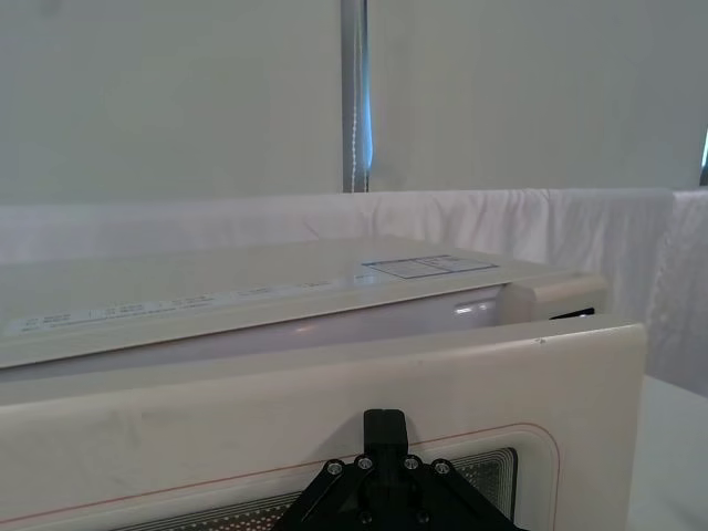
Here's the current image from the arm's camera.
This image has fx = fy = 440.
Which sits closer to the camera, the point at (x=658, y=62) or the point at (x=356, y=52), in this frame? the point at (x=356, y=52)
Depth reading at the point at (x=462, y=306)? 27.9 cm
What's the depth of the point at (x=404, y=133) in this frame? 92.6 cm
